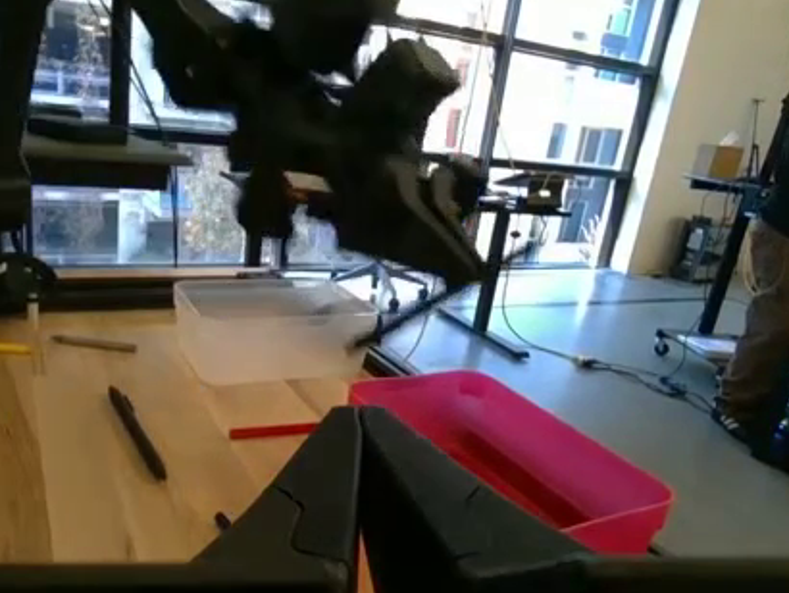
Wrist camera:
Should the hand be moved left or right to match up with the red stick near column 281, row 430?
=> The red stick near column 281, row 430? left.
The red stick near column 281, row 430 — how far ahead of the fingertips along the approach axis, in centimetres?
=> That'd be 34.7 centimetres.
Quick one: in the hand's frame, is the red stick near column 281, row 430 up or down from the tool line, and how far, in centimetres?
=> Move the gripper 20.2 centimetres down.
